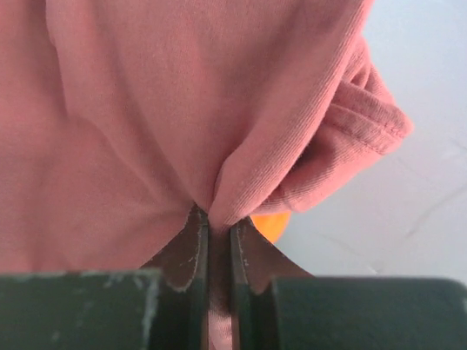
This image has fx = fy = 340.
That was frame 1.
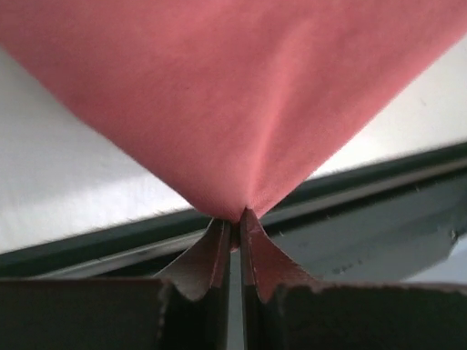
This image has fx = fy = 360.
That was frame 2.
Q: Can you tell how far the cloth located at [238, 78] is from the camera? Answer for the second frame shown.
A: 13.5cm
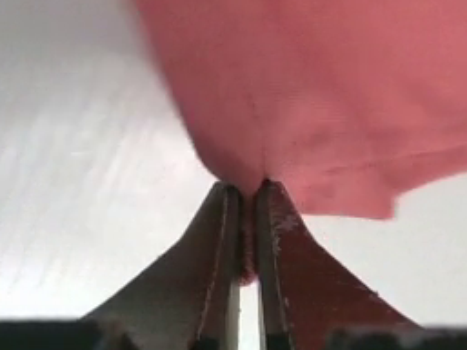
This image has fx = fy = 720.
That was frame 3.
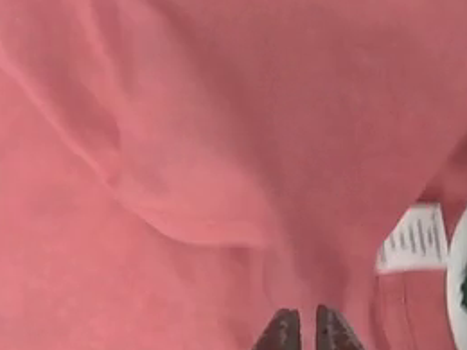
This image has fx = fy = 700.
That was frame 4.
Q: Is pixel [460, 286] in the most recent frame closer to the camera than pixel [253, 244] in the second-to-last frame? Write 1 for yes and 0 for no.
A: 0
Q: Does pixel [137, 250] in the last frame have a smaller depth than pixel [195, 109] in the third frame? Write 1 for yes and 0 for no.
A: 0
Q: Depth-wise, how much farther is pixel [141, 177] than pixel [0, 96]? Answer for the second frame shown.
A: 4.2cm
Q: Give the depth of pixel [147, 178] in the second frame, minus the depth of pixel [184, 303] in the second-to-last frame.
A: 7.5cm
